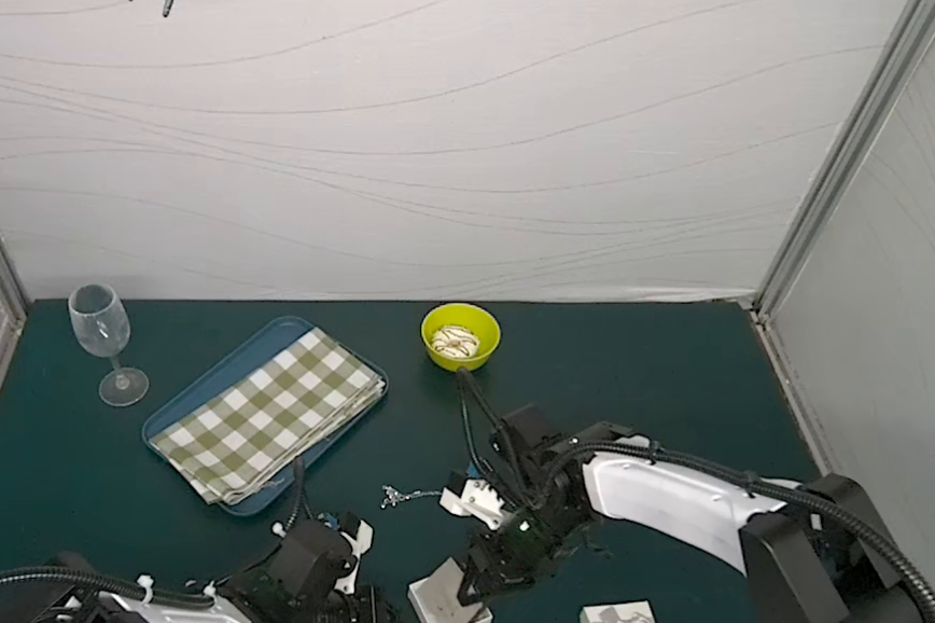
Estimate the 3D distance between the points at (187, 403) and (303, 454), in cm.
18.8
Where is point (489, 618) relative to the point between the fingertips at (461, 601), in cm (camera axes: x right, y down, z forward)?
3.2, 2.0, 0.5
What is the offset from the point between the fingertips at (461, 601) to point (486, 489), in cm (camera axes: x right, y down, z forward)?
2.5, -12.8, -1.6
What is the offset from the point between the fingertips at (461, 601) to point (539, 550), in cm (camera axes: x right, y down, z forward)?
6.7, -7.8, -9.0
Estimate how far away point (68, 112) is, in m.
1.005
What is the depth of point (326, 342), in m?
1.170
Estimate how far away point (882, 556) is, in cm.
51.8
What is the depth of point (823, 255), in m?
1.138
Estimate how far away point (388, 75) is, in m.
0.966
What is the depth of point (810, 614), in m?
0.495
